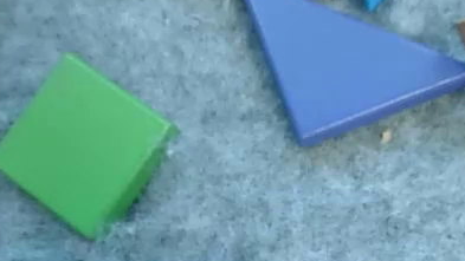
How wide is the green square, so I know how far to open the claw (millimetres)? 36
